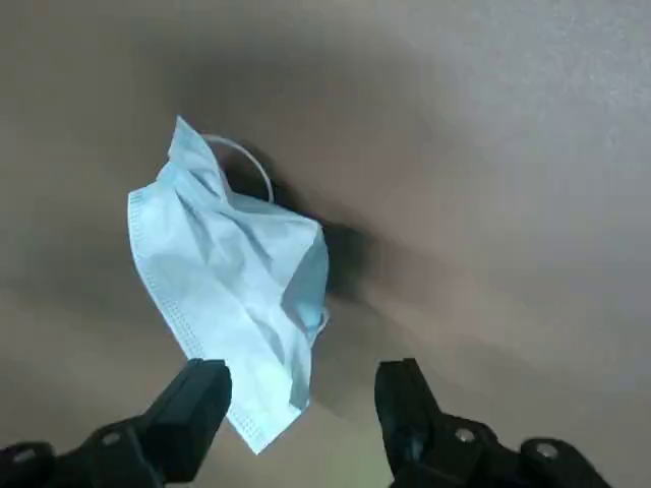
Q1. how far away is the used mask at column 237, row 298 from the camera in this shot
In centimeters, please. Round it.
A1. approx. 21 centimeters

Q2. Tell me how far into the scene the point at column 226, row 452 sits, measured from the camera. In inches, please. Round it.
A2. approx. 13 inches

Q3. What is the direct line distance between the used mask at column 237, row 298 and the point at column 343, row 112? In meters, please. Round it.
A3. approx. 0.11 meters

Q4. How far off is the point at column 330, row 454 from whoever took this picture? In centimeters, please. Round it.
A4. approx. 29 centimeters

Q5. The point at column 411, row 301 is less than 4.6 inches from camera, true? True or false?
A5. false

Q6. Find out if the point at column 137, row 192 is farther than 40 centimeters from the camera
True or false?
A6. false

